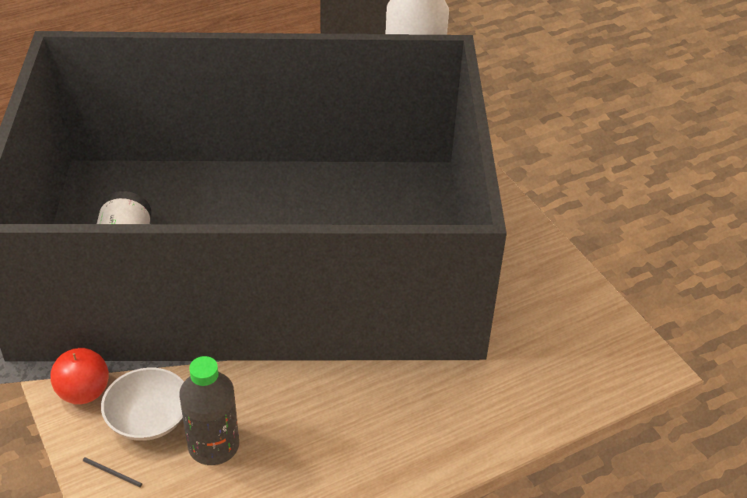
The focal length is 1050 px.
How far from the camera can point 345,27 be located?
288.2 cm

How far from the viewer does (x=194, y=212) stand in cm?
150.7

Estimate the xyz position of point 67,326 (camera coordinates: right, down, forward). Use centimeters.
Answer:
(-36.7, 9.3, 126.4)

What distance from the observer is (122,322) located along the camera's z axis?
49.70 inches

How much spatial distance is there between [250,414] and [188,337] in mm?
121

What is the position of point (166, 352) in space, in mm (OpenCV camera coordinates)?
(-256, 128, 1303)

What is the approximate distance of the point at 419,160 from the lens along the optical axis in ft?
5.247

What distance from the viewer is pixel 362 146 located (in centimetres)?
157.7

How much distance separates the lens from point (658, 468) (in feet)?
6.569

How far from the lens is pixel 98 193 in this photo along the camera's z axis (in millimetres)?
1530

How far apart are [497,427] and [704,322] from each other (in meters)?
1.166

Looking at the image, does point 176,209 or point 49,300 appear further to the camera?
point 176,209

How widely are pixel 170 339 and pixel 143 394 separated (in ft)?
0.237

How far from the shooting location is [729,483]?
198.3cm

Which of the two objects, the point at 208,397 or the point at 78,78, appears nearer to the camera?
the point at 208,397

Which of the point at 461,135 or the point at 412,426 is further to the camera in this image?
the point at 461,135

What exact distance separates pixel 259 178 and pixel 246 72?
0.545ft
